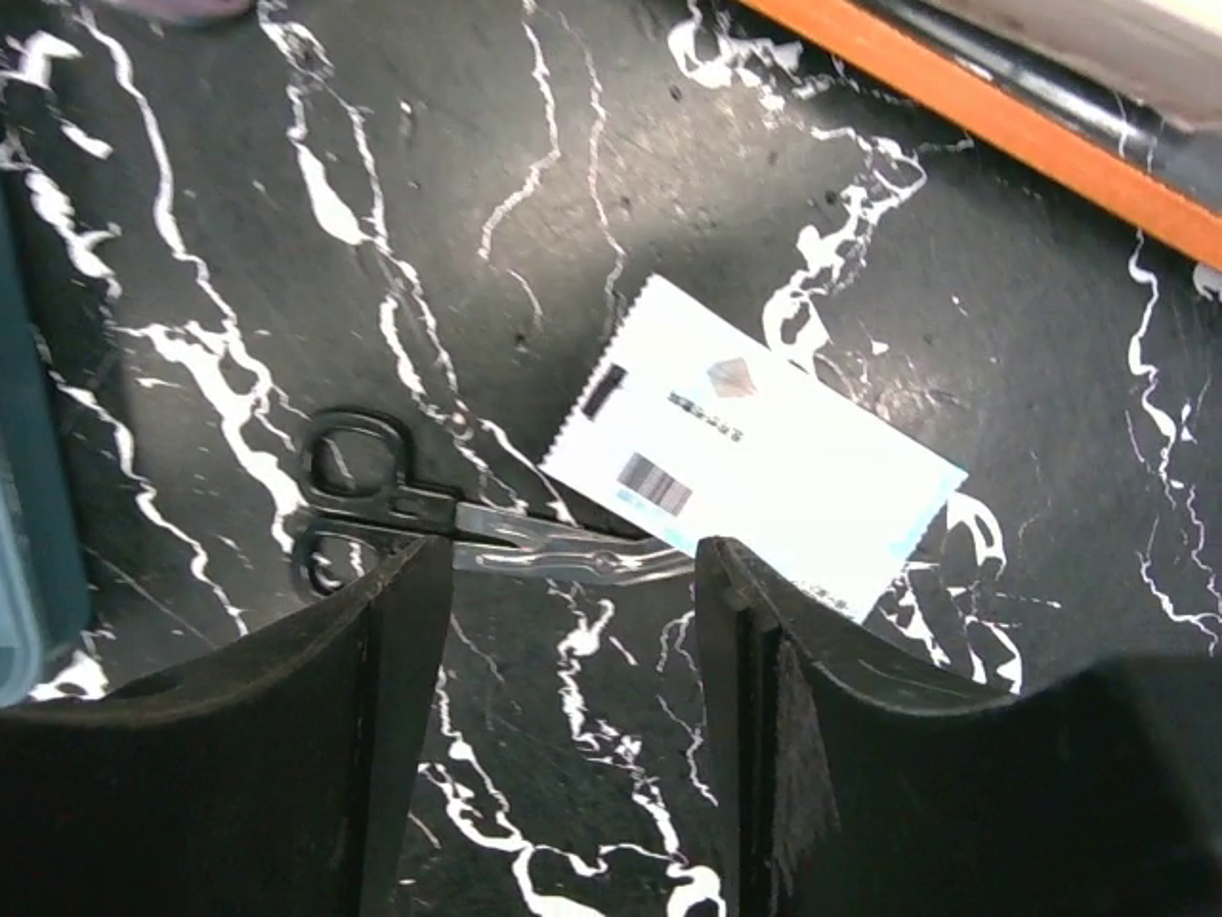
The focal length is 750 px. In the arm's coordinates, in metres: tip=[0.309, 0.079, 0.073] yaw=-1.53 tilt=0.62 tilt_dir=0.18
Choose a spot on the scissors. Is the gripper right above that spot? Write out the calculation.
Scissors: pixel (384, 516)
Spot straight below the gripper: (598, 469)
Gap right in the picture: about -0.061 m
Gap up in the picture: about -0.017 m
Picture right, in the arm's axes = (cos(yaw), sin(yaw)) = (cos(-1.53), sin(-1.53)) = (0.041, -0.999)
Picture up, in the arm's axes = (-sin(yaw), cos(yaw)) = (0.999, 0.041)
Move = gap right * picture right + gap up * picture up = -0.061 * (0.041, -0.999) + (-0.017) * (0.999, 0.041) = (-0.019, 0.060) m
Target = tip + move = (0.309, 0.079) + (-0.019, 0.060) = (0.290, 0.139) m
Distance to move = sqrt((-0.019)^2 + 0.060^2) = 0.063 m
Lined up (within 0.02 m)? 0.063 >= 0.02, so no
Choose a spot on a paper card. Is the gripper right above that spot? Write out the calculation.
Paper card: pixel (697, 434)
Spot straight below the gripper: (598, 469)
Gap right in the picture: about 0.027 m
Gap up in the picture: about 0.010 m
Picture right, in the arm's axes = (cos(yaw), sin(yaw)) = (cos(-1.53), sin(-1.53)) = (0.041, -0.999)
Picture up, in the arm's axes = (-sin(yaw), cos(yaw)) = (0.999, 0.041)
Move = gap right * picture right + gap up * picture up = 0.027 * (0.041, -0.999) + 0.010 * (0.999, 0.041) = (0.011, -0.027) m
Target = tip + move = (0.309, 0.079) + (0.011, -0.027) = (0.320, 0.052) m
Distance to move = sqrt(0.011^2 + (-0.027)^2) = 0.029 m
Lined up (within 0.02 m)? 0.029 >= 0.02, so no
